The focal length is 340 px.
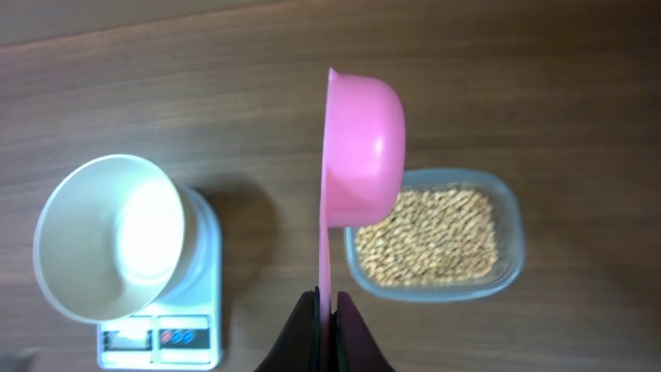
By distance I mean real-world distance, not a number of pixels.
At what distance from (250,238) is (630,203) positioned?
42.9 centimetres

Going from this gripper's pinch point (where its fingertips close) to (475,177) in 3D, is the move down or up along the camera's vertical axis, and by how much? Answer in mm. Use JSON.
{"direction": "up", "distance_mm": 43}

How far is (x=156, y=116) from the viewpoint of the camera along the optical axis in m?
0.474

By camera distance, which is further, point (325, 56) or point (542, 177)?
point (325, 56)

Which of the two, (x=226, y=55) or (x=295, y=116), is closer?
(x=295, y=116)

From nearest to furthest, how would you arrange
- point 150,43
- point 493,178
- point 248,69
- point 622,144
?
point 493,178 < point 622,144 < point 248,69 < point 150,43

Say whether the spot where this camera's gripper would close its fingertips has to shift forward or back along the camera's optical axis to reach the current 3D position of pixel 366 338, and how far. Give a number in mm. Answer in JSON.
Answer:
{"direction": "back", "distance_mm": 28}

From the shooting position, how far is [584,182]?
37.0cm

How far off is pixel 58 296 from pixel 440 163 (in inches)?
17.00

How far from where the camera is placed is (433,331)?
36.3 cm

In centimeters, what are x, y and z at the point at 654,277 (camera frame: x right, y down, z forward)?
(33.6, 9.4, 34.1)

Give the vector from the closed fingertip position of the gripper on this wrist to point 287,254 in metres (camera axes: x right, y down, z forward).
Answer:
(-0.047, 0.049, 0.310)

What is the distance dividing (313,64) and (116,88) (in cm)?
30.0

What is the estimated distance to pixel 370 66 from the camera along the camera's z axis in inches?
17.26

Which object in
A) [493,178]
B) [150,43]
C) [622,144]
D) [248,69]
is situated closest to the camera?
[493,178]

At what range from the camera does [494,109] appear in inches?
15.83

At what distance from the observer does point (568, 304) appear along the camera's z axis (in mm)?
348

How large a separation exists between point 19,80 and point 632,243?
0.862m

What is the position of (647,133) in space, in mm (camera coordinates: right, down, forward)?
(356, -58, 370)

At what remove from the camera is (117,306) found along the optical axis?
0.347 metres

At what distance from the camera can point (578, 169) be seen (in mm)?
373

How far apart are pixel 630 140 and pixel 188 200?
49.4cm

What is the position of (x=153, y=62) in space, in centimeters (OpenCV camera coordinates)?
(-25.8, -18.3, 49.4)

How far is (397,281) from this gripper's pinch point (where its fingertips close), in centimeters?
24.0

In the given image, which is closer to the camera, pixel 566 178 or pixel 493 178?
pixel 493 178

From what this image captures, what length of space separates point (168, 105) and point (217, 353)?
335mm

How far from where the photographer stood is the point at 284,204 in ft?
1.372
